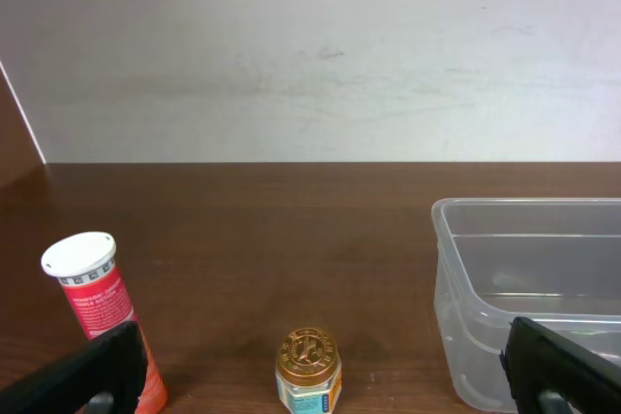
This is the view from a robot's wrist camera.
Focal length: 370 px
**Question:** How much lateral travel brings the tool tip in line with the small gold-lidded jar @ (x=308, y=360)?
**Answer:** Estimate: 12 mm left.

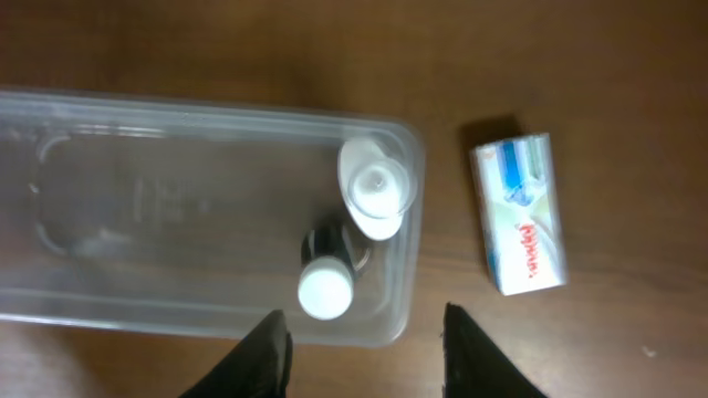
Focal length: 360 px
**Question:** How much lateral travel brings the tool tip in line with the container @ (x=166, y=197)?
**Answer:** Estimate: 159 mm left.

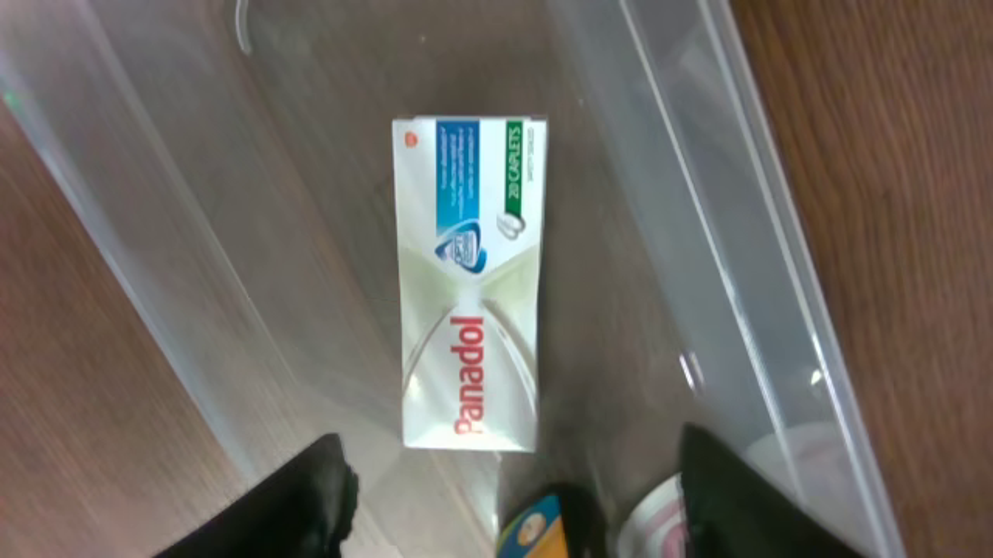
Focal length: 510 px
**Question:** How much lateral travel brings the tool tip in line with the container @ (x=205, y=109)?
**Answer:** Estimate: 111 mm left.

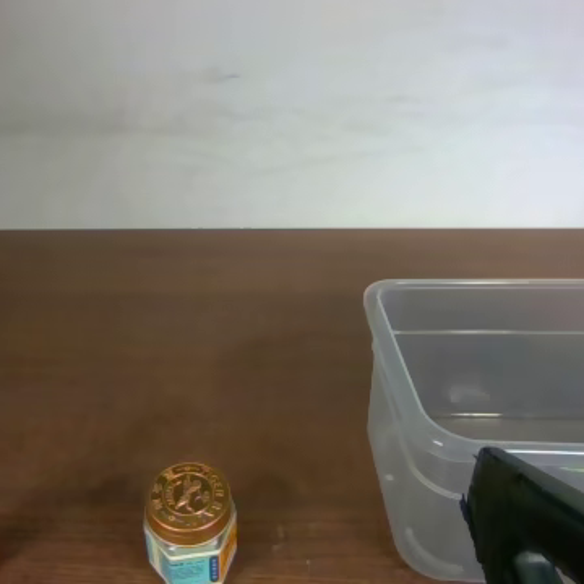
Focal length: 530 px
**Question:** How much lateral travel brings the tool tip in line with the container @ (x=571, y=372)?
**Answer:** Estimate: 212 mm right.

